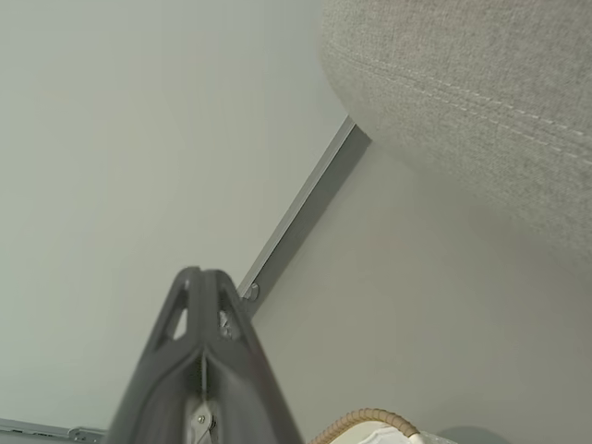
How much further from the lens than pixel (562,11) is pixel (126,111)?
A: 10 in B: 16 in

B

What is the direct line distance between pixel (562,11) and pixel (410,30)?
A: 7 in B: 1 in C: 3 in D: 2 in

C

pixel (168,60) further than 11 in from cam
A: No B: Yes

B

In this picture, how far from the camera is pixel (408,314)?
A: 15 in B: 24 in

B

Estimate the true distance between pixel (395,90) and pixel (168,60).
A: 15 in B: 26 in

A

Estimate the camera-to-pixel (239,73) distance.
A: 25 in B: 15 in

A

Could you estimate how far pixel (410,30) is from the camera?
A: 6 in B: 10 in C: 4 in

B

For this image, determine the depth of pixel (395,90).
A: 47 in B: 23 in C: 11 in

C

